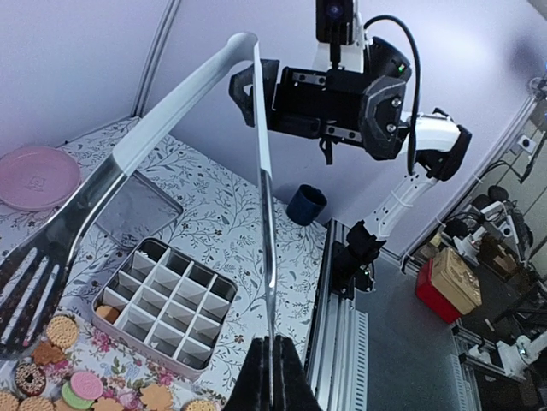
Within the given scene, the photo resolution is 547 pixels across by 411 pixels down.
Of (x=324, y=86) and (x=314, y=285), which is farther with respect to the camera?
(x=314, y=285)

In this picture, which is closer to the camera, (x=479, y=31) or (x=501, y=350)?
(x=479, y=31)

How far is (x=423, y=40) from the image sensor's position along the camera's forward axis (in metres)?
0.609

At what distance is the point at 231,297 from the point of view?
1.535 feet

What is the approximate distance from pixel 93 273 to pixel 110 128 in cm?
49.2

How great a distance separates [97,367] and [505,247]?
5.736m

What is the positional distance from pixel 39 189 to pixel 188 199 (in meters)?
0.342

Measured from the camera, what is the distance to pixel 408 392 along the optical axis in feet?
1.622

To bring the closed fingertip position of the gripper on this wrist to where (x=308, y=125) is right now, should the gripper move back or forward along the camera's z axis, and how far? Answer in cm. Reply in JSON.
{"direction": "forward", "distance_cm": 15.9}

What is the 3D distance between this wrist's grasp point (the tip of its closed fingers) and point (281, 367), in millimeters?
23

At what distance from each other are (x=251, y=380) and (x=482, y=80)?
34.66 inches

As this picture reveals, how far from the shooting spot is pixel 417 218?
2.780 feet

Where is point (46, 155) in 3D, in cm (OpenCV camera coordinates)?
(-49.7, -10.2, 50.9)

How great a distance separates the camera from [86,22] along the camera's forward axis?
0.458 meters

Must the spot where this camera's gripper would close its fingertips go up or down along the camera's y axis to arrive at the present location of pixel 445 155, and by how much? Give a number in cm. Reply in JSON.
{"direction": "up", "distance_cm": 14.0}

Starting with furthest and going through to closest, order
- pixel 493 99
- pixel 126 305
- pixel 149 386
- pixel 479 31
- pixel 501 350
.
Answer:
pixel 501 350, pixel 493 99, pixel 479 31, pixel 126 305, pixel 149 386

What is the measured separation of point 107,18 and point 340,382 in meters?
0.910

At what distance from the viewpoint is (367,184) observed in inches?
32.60

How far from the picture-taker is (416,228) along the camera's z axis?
0.862m

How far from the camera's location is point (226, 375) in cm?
39.1

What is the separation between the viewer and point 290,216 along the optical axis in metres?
0.811

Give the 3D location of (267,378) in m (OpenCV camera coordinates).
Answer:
(-0.001, 0.048, 0.070)

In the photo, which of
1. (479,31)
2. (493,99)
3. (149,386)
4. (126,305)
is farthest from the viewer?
(493,99)

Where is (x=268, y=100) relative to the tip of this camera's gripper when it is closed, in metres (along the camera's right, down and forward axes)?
(-0.002, -0.144, 0.162)

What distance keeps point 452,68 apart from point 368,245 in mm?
526

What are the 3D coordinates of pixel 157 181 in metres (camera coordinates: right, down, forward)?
(-0.271, -0.046, 0.663)
